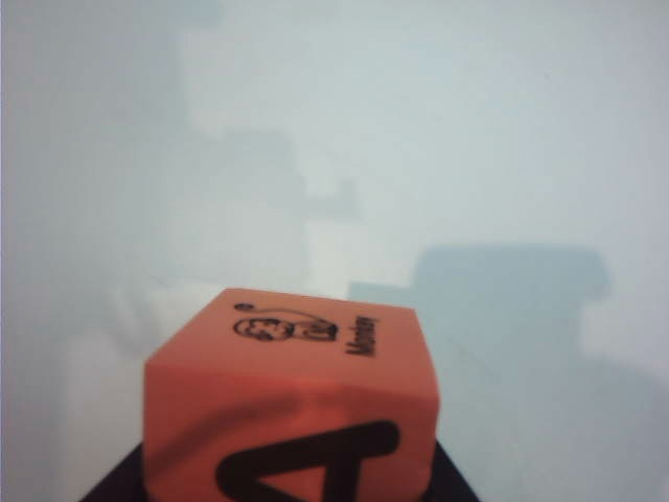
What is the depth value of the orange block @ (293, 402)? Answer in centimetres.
The camera is 7.7 cm from the orange block @ (293, 402).
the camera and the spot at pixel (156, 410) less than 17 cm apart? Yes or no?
Yes.
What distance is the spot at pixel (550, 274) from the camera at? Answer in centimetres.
The camera is 21.7 cm from the spot at pixel (550, 274).
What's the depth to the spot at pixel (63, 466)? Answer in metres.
Roughly 0.225 m.
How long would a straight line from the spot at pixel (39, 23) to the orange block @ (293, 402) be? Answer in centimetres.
That's roughly 25.1 cm.
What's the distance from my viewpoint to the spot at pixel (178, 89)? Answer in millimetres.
It's 229 mm away.
